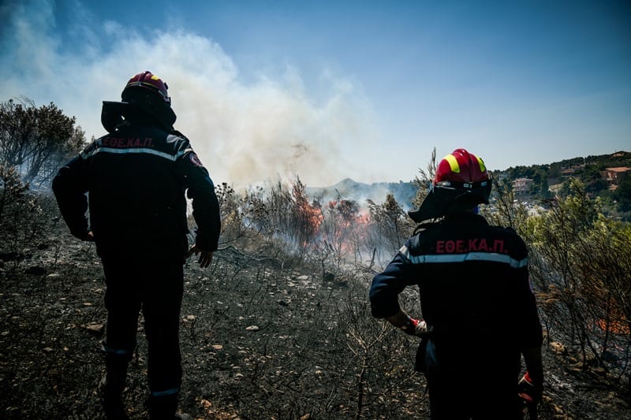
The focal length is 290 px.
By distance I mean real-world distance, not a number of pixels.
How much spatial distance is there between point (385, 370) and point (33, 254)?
5.52 metres

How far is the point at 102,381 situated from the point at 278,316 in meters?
2.81

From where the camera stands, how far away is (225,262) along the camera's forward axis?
6863 mm

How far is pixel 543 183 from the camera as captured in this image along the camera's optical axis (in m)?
41.1

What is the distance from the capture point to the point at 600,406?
11.3 feet

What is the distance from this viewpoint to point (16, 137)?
30.1ft

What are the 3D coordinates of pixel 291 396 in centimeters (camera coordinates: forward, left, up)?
(267, 22, -170)

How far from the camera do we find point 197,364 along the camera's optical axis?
2.89 meters

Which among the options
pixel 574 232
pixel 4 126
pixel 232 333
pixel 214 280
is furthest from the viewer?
pixel 4 126

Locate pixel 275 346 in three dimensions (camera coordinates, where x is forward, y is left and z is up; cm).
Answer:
(362, 49, -168)

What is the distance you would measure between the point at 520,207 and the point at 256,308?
5.06 metres

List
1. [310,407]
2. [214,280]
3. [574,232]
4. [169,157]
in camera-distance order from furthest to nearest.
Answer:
[214,280]
[574,232]
[310,407]
[169,157]

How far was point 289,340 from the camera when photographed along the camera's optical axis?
12.6 ft

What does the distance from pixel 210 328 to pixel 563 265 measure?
5.16 meters

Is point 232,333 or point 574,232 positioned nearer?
point 232,333

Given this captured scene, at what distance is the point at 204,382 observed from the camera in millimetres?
2627

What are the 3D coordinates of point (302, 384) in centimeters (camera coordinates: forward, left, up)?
(290, 13, -172)

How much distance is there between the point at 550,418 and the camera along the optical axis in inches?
117

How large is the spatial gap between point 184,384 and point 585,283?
5206 mm

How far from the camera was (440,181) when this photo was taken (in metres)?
1.70

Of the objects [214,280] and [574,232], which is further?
[214,280]

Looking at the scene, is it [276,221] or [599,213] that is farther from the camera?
[276,221]

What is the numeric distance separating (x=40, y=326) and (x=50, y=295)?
88 centimetres
